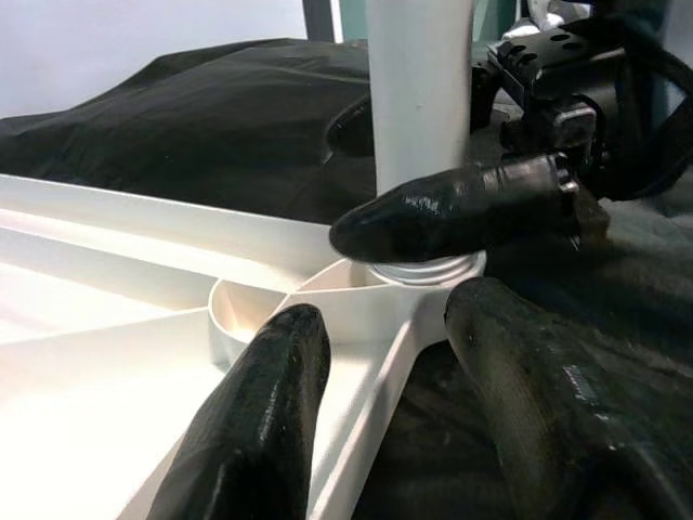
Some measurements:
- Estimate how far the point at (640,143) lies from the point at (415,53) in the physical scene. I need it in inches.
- About 3.2 in.
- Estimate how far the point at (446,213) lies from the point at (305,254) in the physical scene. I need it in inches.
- About 3.9 in.
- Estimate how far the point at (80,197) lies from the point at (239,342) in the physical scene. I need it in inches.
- About 7.2 in.
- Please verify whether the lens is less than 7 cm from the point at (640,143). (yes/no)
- No.
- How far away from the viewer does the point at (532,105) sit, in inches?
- About 6.0 in.
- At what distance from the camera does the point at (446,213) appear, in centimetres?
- About 13.6 cm.
